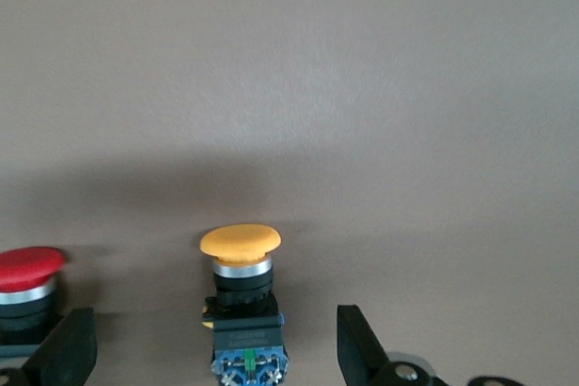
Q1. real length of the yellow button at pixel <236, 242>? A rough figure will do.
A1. 4 cm

